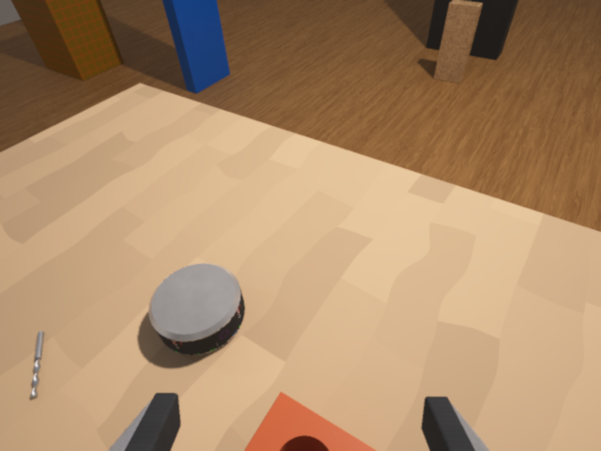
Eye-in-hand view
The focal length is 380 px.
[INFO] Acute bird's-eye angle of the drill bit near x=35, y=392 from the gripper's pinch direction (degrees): 68
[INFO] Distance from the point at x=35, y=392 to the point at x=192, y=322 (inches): 6
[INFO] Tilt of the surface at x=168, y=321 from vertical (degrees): 90
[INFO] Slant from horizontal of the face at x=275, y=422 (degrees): 0
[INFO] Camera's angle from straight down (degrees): 45
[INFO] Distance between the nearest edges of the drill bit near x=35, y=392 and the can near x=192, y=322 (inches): 4
